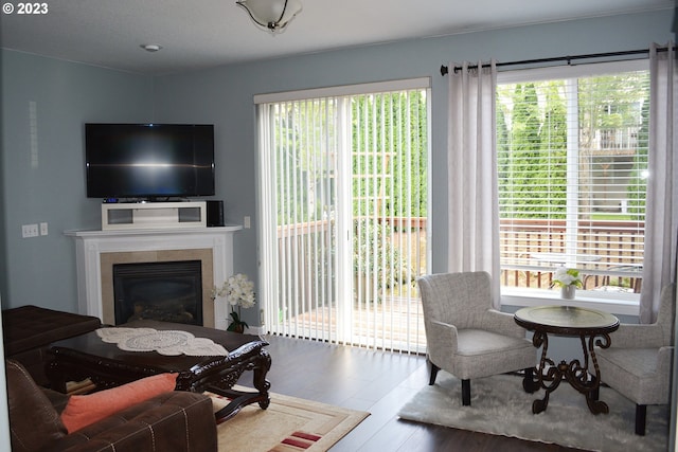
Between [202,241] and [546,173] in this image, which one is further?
[202,241]

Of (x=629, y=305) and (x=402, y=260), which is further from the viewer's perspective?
(x=402, y=260)

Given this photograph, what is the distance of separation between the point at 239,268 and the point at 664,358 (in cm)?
396

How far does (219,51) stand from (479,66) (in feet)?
7.55

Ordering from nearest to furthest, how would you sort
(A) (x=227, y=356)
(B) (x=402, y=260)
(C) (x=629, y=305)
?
(A) (x=227, y=356) < (C) (x=629, y=305) < (B) (x=402, y=260)

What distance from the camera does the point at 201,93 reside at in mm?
6148

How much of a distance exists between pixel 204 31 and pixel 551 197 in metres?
2.99

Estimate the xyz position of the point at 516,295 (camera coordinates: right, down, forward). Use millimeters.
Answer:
(1405, 554, 4660)

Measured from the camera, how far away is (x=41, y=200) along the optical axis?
529 centimetres

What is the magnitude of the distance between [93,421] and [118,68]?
4581 mm

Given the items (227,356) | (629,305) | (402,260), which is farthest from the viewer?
(402,260)

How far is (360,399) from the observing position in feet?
13.4

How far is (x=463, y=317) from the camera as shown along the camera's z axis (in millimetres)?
4406

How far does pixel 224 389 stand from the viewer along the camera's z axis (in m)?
3.56

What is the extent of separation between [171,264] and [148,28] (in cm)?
230

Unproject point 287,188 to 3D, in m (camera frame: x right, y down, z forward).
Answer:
(-0.50, -0.36, 5.69)

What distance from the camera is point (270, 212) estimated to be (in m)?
5.84

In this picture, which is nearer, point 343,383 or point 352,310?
point 343,383

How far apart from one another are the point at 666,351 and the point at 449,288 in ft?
4.94

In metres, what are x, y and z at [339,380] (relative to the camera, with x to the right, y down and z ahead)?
(0.00, 1.18, 4.49)

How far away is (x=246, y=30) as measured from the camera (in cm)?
457

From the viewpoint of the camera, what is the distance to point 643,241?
4.28 meters

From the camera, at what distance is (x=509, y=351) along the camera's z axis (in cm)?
393
